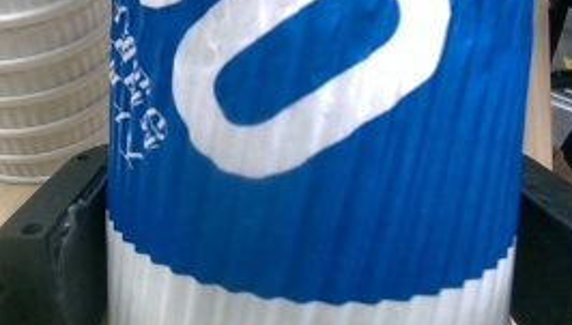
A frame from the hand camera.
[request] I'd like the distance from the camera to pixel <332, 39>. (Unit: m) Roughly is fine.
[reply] roughly 0.05 metres
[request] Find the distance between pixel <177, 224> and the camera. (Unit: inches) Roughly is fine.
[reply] roughly 2 inches
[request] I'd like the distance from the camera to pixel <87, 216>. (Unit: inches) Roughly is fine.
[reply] roughly 3 inches
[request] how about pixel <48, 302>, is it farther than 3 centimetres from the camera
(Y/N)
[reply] Y
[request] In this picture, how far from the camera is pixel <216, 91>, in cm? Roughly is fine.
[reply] roughly 5 centimetres
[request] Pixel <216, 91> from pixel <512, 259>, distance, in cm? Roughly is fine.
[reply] roughly 4 centimetres
